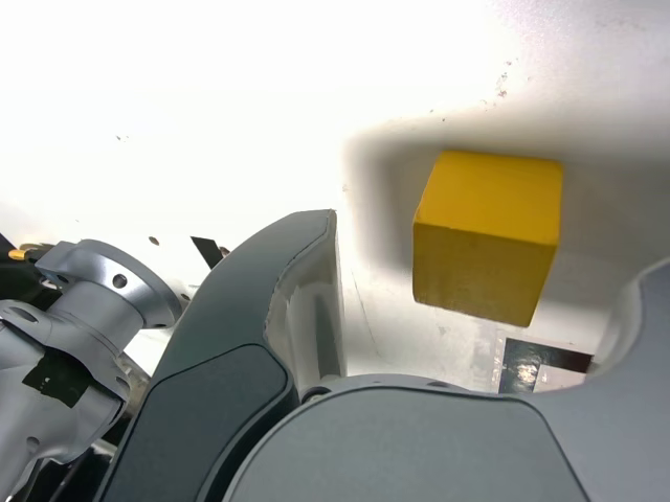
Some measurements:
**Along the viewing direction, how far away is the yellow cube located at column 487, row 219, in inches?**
Depth: 4.5 inches.

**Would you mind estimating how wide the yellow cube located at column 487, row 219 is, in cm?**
About 3.7 centimetres across.

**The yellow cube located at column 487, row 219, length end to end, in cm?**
5.5 centimetres or so.

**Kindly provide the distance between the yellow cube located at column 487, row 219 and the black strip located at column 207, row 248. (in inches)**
The distance is about 7.7 inches.

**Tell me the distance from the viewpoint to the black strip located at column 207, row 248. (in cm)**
I'd say 26.5 centimetres.

